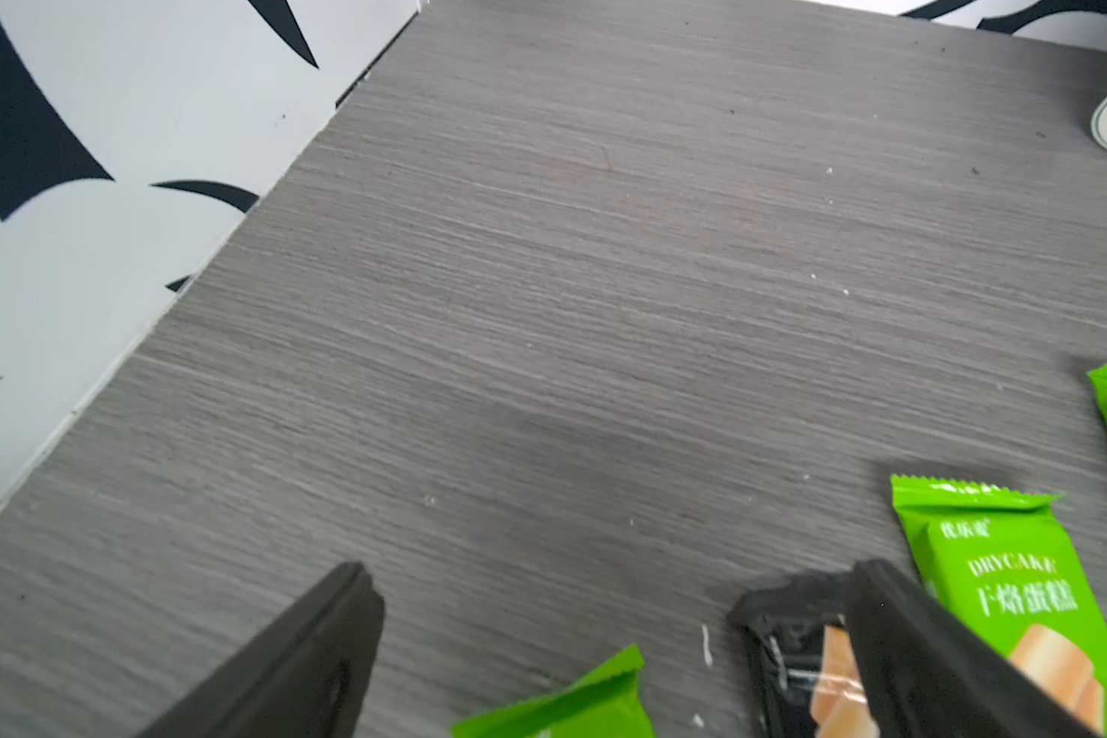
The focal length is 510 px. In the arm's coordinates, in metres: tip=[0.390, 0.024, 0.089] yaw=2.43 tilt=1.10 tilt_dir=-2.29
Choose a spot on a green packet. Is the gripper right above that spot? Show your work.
Green packet: at (571, 724)
Where the gripper would land: (590, 640)
Gap right in the image ~ -0.006 m
Gap up in the image ~ -0.019 m
Image right, in the arm's axes = (cos(yaw), sin(yaw)) = (cos(2.43), sin(2.43)) = (-0.757, 0.653)
Image up, in the arm's axes = (-sin(yaw), cos(yaw)) = (-0.653, -0.757)
Move = gap right * image right + gap up * image up = -0.006 * (-0.757, 0.653) + (-0.019) * (-0.653, -0.757) = (0.017, 0.010) m
Target = tip + move = (0.390, 0.024) + (0.017, 0.010) = (0.407, 0.034) m
Distance to move = sqrt(0.017**2 + 0.010**2) = 0.01972 m
Lined up (within 0.02 m)? 0.01972 < 0.02, so yes
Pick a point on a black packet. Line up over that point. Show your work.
Black packet: at (797, 660)
Where the gripper would land: (590, 640)
Gap right in the image ~ 0.057 m
Gap up in the image ~ -0.006 m
Image right, in the arm's axes = (cos(yaw), sin(yaw)) = (cos(2.43), sin(2.43)) = (-0.757, 0.653)
Image up, in the arm's axes = (-sin(yaw), cos(yaw)) = (-0.653, -0.757)
Move = gap right * image right + gap up * image up = 0.057 * (-0.757, 0.653) + (-0.006) * (-0.653, -0.757) = (-0.039, 0.042) m
Target = tip + move = (0.390, 0.024) + (-0.039, 0.042) = (0.351, 0.066) m
Distance to move = sqrt((-0.039)**2 + 0.042**2) = 0.057 m
Lined up to begin with (within 0.02 m)? 0.057 >= 0.02, so no
